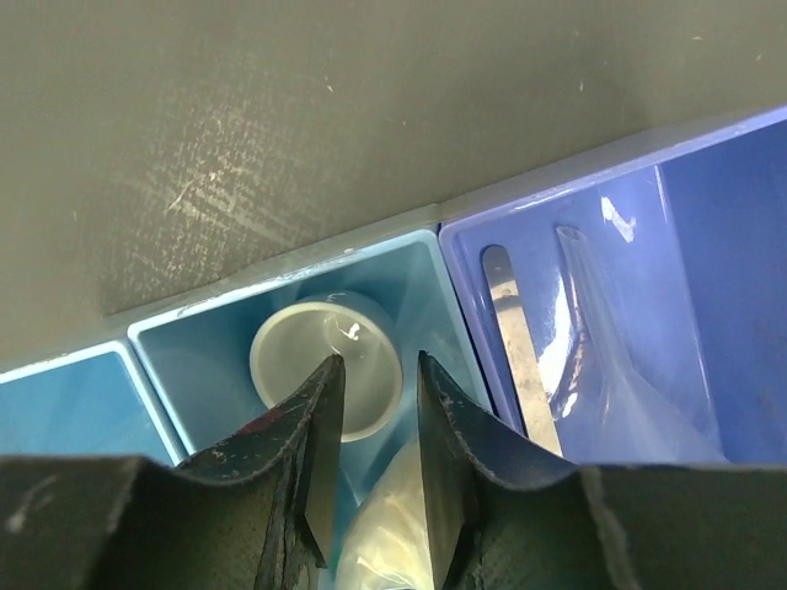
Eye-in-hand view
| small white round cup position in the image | [295, 358] |
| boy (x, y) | boy not found |
